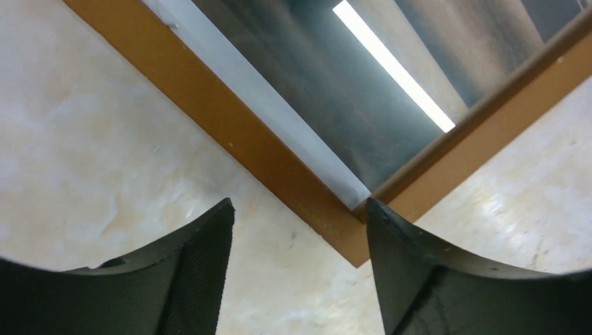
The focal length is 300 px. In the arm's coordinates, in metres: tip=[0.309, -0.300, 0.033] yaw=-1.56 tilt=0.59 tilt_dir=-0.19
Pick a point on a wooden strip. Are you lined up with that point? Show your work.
Wooden strip: at (122, 19)
Where the gripper would land: (297, 197)
Error right in the picture ≈ -0.074 m
Error up in the picture ≈ 0.084 m
Picture right, in the arm's axes = (cos(yaw), sin(yaw)) = (cos(-1.56), sin(-1.56)) = (0.011, -1.000)
Picture up, in the arm's axes = (-sin(yaw), cos(yaw)) = (1.000, 0.011)
Move = error right × picture right + error up × picture up = -0.074 × (0.011, -1.000) + 0.084 × (1.000, 0.011) = (0.083, 0.075) m
Goal = tip + move = (0.309, -0.300) + (0.083, 0.075) = (0.392, -0.225) m
Distance to move = √(0.083² + 0.075²) = 0.112 m
Lined up (within 0.02 m)? 0.112 ≥ 0.02, so no
